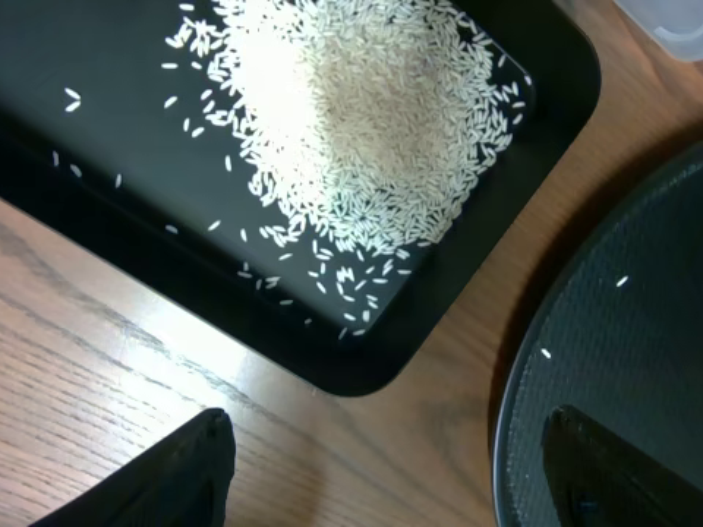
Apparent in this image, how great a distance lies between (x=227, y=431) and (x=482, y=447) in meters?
0.215

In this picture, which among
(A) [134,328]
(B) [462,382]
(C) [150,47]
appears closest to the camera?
(C) [150,47]

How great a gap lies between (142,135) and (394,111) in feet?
0.375

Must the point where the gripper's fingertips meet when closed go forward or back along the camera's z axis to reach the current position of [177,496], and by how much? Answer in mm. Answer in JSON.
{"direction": "back", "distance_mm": 21}

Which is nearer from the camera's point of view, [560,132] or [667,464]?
[560,132]

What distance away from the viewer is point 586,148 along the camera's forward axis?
0.795ft

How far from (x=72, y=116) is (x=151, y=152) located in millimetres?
35

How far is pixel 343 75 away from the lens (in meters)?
0.221

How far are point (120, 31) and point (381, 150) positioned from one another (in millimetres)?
122

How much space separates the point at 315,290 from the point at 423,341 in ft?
0.213

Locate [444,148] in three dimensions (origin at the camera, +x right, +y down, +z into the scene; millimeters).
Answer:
(46, -57, 232)

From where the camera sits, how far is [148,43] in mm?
211

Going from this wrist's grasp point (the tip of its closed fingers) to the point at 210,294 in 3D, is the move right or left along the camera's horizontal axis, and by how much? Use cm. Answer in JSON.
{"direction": "left", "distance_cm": 7.2}

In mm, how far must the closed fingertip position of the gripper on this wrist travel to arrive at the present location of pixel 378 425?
175

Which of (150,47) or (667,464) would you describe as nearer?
(150,47)

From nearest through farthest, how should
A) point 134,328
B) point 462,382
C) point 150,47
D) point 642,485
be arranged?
1. point 642,485
2. point 150,47
3. point 134,328
4. point 462,382

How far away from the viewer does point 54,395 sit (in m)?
0.241

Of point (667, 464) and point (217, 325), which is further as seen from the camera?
point (667, 464)

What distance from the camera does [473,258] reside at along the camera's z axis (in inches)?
9.10

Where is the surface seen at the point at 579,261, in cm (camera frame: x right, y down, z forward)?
(12.1, -0.1, 24.3)

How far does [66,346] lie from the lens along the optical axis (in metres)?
0.237

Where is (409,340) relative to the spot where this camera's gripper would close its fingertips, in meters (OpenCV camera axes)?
(0.022, 0.004, 0.141)

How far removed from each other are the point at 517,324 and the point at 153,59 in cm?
22.1

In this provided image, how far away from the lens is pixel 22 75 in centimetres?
21.0

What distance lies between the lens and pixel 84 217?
0.701ft

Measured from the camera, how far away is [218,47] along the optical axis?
0.701ft

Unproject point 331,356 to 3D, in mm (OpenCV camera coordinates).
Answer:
(-9, 47, 242)
